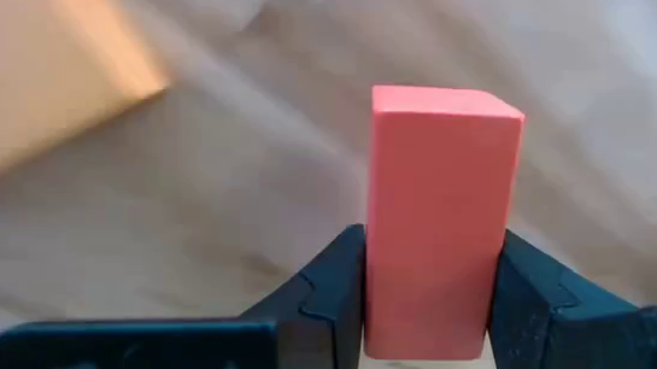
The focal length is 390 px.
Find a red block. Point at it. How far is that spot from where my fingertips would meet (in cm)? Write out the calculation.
Where the fingertips would meet: at (420, 238), depth: about 10.9 cm
Red block: at (445, 129), depth: about 7.2 cm
Forward = object depth - fingertip depth = 7.2 - 10.9 = -3.7 cm
Right of the fingertips: about 0.1 cm
Down from the fingertips: about -2.6 cm
Total distance = sqrt(forward^2 + right^2 + down^2) = sqrt((-3.7)^2 + 0.1^2 + (-2.6)^2) = 4.5 cm
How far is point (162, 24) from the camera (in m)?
0.102
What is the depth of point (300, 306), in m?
0.062
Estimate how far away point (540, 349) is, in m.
0.065
